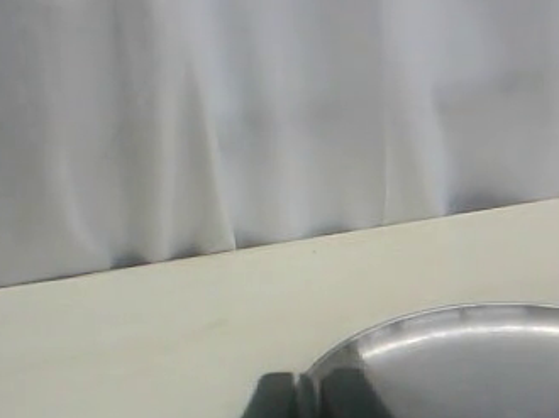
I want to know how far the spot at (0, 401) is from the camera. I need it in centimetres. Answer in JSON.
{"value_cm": 52.5}

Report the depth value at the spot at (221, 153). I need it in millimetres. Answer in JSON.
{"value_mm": 670}

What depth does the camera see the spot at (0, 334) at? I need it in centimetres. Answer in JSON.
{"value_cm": 60.9}

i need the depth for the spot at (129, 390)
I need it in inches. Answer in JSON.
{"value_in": 20.5}

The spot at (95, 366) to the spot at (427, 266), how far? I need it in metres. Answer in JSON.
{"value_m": 0.257}

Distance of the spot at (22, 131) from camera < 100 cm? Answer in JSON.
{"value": true}

